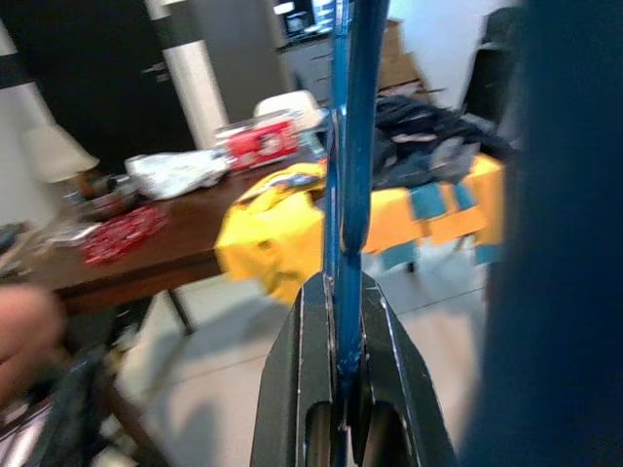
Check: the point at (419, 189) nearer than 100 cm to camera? Yes
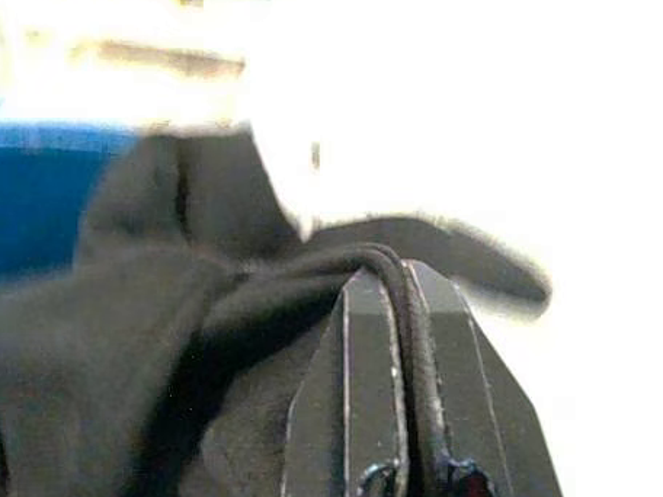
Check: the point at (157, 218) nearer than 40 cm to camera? Yes
